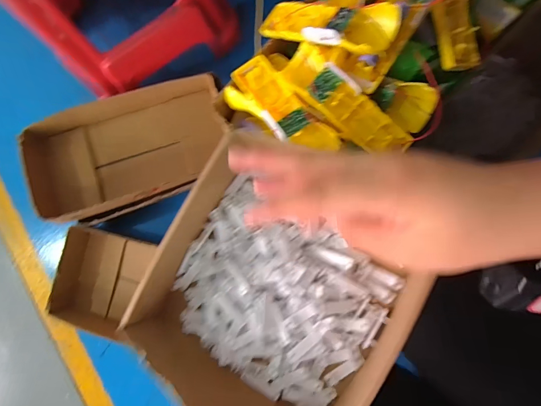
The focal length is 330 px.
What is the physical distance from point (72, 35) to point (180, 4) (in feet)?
0.672

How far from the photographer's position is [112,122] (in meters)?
0.734

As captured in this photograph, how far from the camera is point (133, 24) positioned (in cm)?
80.9

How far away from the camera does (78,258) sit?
2.435ft

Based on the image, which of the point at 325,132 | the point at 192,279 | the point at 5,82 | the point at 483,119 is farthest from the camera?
the point at 5,82

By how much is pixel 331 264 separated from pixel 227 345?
0.387ft

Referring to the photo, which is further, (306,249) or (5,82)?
(5,82)

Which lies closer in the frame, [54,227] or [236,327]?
[236,327]

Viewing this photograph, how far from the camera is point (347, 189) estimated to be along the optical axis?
157 millimetres

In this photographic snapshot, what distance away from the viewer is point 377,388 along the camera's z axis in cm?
22.8

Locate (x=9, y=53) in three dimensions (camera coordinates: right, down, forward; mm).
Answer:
(-901, -517, 1093)

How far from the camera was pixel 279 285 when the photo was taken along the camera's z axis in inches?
11.66

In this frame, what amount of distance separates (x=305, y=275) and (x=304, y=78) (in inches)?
8.89

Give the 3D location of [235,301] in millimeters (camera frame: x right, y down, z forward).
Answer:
(-33, 90, 300)

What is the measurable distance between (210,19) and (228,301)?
621 mm

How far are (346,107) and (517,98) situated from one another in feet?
1.268

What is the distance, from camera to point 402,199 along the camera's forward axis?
0.154 metres

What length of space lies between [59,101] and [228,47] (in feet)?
2.600

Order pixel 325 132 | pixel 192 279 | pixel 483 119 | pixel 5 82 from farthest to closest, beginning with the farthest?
pixel 5 82, pixel 483 119, pixel 325 132, pixel 192 279

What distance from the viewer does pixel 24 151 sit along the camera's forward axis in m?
0.675

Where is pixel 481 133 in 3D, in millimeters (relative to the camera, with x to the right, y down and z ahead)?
(358, -117, 586)

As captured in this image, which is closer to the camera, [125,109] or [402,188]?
[402,188]

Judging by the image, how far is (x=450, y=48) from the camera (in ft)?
1.233
